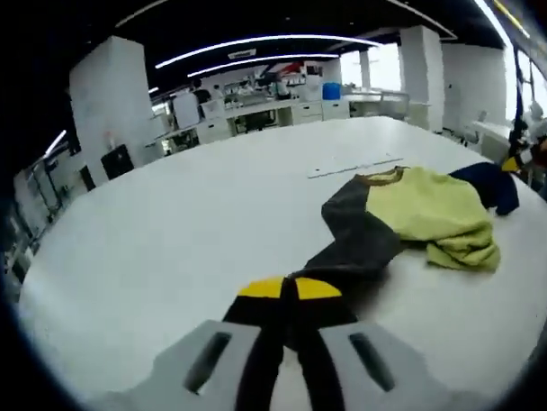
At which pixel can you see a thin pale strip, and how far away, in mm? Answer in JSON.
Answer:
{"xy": [355, 167], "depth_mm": 441}

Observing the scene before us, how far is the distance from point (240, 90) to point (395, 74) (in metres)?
4.728

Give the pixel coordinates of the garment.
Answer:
(414, 211)

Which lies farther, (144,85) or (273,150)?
(144,85)

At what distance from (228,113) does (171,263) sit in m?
2.312

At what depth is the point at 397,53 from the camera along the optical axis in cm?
321.3

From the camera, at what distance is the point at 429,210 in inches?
9.98

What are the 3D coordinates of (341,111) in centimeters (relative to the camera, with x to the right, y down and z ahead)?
(87.7, -123.1, 215.6)

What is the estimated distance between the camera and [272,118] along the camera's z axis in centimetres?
306.6

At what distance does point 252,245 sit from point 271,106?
2280 mm

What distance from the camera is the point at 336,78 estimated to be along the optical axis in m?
5.857

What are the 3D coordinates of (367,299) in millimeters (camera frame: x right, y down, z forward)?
(104, 108, 177)

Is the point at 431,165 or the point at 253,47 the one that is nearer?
the point at 431,165

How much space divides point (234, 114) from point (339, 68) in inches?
246.23

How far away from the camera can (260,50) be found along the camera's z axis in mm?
4960

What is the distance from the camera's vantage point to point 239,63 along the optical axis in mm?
5211

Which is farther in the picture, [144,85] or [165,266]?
[144,85]

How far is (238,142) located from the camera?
819 mm

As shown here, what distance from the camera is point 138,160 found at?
198.8 cm
